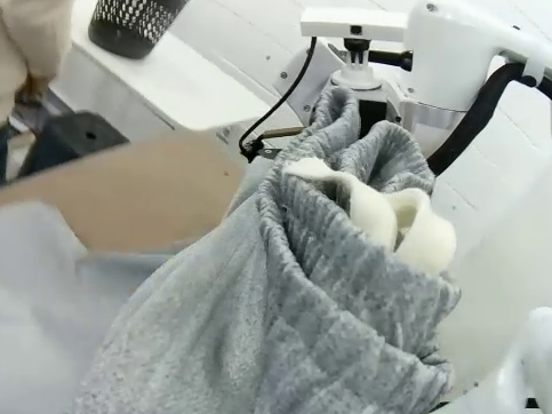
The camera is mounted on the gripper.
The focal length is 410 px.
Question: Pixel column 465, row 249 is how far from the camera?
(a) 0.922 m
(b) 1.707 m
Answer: b

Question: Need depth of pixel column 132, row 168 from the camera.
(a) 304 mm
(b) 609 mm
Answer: b

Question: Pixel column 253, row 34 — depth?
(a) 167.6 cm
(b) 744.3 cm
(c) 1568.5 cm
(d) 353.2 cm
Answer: a

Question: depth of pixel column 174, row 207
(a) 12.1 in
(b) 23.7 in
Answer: b

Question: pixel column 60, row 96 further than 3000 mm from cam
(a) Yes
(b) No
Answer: b

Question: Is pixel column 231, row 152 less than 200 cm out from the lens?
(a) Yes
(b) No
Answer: a

